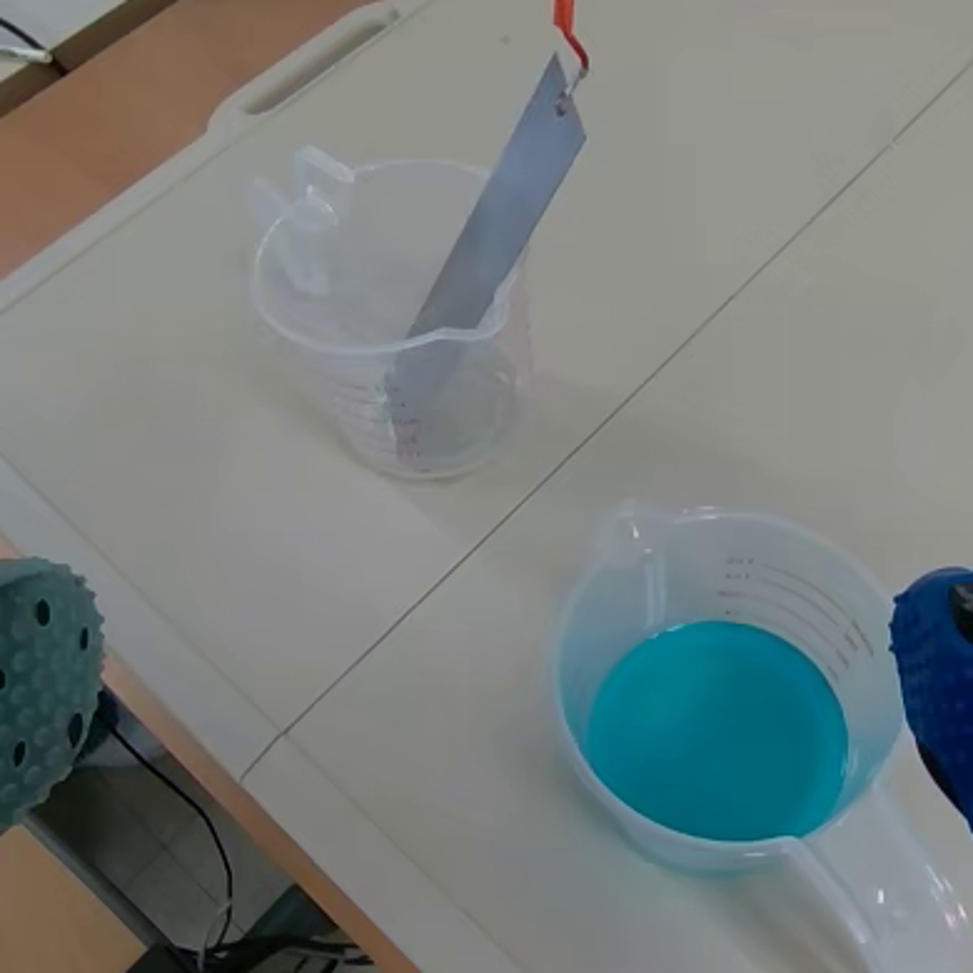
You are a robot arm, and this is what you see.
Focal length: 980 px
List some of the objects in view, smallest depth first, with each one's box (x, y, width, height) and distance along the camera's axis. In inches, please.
1. metal strip: [387, 55, 199, 357]; 11.7 in
2. blue liquid: [586, 621, 262, 220]; 12.5 in
3. measuring jug: [252, 147, 279, 330]; 14.4 in

